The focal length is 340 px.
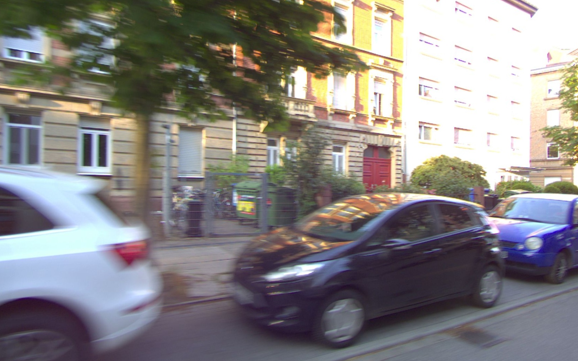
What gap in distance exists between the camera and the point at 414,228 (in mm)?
4484

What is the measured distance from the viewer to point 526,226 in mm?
6035

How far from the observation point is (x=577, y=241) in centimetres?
612

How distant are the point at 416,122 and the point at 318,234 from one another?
67.5ft

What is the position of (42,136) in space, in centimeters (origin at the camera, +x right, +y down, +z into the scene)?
(-862, -150, 1195)

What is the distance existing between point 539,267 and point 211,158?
12335 mm

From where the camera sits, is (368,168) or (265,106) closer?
(265,106)

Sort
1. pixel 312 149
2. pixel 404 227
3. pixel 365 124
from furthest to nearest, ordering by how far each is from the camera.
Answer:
1. pixel 365 124
2. pixel 312 149
3. pixel 404 227

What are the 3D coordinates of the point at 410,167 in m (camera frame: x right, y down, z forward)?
(7.23, -0.75, 20.42)

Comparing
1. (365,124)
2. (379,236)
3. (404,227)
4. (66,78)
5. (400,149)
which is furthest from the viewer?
(400,149)

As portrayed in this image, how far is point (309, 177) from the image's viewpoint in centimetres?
969

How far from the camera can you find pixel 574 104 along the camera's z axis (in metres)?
14.3

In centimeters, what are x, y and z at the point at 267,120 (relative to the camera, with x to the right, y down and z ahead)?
(-41, -111, 657)

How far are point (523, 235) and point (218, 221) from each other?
8507mm

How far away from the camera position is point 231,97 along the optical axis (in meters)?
5.65

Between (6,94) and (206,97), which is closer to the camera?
(206,97)

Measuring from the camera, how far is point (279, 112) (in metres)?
6.30

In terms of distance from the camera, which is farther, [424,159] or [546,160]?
[546,160]

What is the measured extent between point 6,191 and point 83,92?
12.1 metres

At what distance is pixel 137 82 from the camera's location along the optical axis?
4.34 m

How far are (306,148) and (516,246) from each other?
5460 millimetres

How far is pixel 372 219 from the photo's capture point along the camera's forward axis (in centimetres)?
379

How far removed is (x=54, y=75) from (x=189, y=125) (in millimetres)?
10159
